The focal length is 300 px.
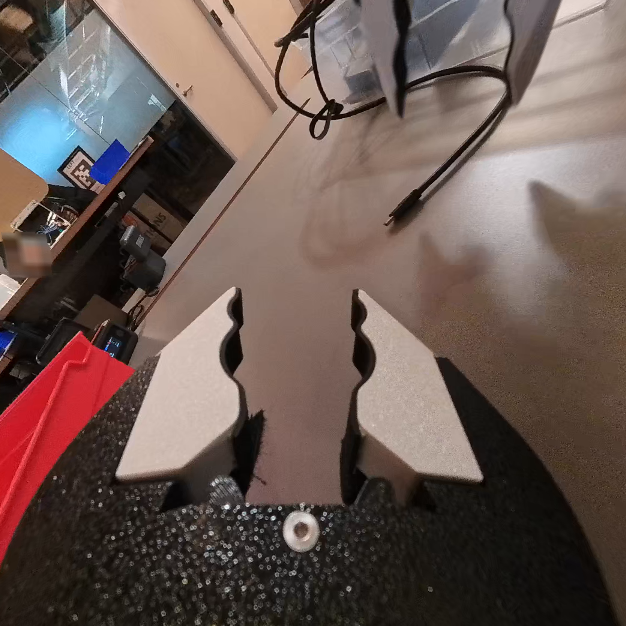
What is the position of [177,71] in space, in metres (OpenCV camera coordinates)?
(-1.544, -2.701, 3.399)

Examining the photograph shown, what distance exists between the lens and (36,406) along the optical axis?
0.229 meters

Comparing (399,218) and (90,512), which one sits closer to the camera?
(90,512)

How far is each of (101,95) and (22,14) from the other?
28.25 inches

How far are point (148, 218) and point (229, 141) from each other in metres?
1.434

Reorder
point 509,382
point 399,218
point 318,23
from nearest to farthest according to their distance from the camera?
point 509,382
point 399,218
point 318,23

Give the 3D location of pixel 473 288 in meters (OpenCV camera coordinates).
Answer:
(0.084, -0.013, 0.166)

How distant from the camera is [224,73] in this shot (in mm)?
3714

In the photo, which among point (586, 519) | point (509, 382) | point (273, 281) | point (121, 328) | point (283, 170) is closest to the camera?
point (586, 519)

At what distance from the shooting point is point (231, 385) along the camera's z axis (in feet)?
0.263

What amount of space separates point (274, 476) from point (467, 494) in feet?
0.454

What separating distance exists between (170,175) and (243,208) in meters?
3.761

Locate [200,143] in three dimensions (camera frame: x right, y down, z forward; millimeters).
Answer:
(-1404, -2079, 3709)

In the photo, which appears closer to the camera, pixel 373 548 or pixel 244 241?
pixel 373 548

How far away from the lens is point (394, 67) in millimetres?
185

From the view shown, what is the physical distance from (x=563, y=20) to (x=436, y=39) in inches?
3.82

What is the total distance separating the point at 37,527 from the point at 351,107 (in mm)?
509

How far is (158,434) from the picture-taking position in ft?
0.217

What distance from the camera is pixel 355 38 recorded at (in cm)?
33.5

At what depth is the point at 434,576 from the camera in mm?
45

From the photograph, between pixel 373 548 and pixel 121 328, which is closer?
pixel 373 548

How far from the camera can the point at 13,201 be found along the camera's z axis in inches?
48.29

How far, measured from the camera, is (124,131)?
3.204m
